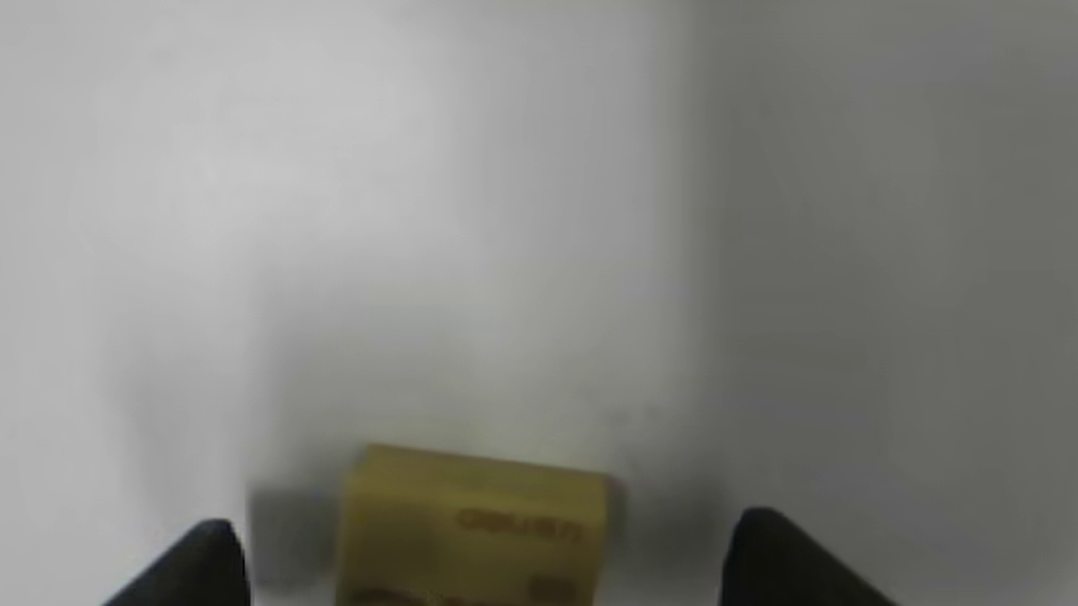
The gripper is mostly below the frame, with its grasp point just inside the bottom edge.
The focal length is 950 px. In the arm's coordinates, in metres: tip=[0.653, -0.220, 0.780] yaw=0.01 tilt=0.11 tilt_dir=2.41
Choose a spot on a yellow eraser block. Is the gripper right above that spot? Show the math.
Yellow eraser block: pixel (461, 550)
Going straight down, the gripper lands at: (488, 589)
Gap right in the image ~ -0.003 m
Gap up in the image ~ 0.010 m
Image right, in the arm's axes = (cos(yaw), sin(yaw)) = (cos(0.01), sin(0.01)) = (1.000, 0.010)
Image up, in the arm's axes = (-sin(yaw), cos(yaw)) = (-0.010, 1.000)
Move = gap right * image right + gap up * image up = -0.003 * (1.000, 0.010) + 0.010 * (-0.010, 1.000) = (-0.003, 0.010) m
New position = tip + move = (0.653, -0.220) + (-0.003, 0.010) = (0.650, -0.210) m
Distance to move = sqrt((-0.003)**2 + 0.010**2) = 0.010 m
Lined up (within 0.02 m)? 0.010 < 0.02, so yes
